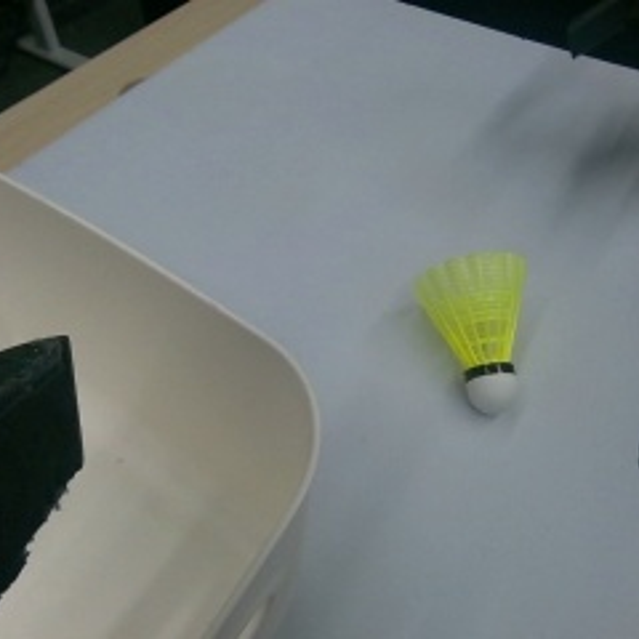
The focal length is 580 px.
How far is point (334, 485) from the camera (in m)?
0.295
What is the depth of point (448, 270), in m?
0.310
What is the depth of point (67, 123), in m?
0.506
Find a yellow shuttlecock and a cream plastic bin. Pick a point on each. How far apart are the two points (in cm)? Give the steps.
Yellow shuttlecock: pixel (480, 320), depth: about 30.7 cm
Cream plastic bin: pixel (185, 320), depth: about 18.7 cm
Difference across the image: about 13.1 cm
Depth difference = 30.7 - 18.7 = 12.0 cm
Total distance = sqrt(difference across the image^2 + depth difference^2) = sqrt(13.1^2 + 12.0^2) = 17.8 cm
